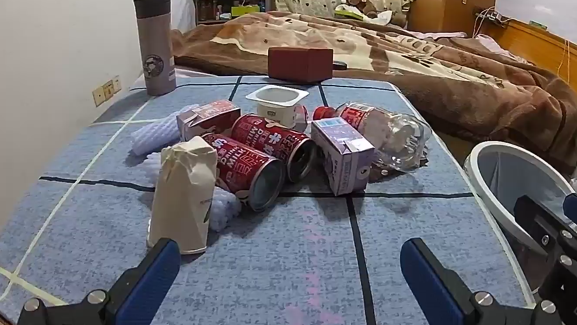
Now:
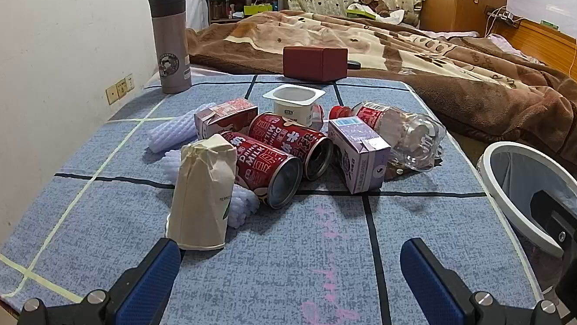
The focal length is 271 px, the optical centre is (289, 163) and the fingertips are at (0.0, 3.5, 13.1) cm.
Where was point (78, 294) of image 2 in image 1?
[62, 299]
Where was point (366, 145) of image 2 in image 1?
[349, 146]
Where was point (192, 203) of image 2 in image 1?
[172, 207]
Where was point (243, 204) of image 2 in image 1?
[225, 207]
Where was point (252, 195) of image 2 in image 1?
[234, 197]
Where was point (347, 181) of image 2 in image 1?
[330, 183]
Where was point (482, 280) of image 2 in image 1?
[470, 281]
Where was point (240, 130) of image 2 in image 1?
[222, 131]
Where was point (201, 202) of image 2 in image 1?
[181, 205]
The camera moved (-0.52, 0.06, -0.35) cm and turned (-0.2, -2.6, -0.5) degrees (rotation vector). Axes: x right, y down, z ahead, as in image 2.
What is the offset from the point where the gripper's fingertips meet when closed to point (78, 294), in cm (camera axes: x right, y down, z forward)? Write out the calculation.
Same point in image 1: (62, 299)
Lens distortion: too large to triangulate
Estimated depth ≈ 15.4 cm
Right of the camera ≈ -17.7 cm
Down from the camera ≈ 11.0 cm
Offset = (right, down, depth) − fingertips = (-17.7, 11.0, 15.4) − (0.0, 3.5, 13.1) = (-17.7, 7.5, 2.3) cm
Would closing now pinch that exact spot? no
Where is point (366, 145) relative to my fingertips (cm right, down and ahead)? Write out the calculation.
Same point in image 1: (349, 146)
Lens distortion: small
Corrected for the turn = (349, 146) rotated by (0.2, 2.6, 0.5) degrees = (362, 145)
Parallax in x = 362 − 366 = -4 px, too small to triangulate
Estimated depth ≈ 24.1 cm
Right of the camera ≈ 7.1 cm
Down from the camera ≈ -1.7 cm
Offset = (right, down, depth) − fingertips = (7.1, -1.7, 24.1) − (0.0, 3.5, 13.1) = (7.1, -5.2, 11.0) cm
Would closing now pinch that exact spot? no
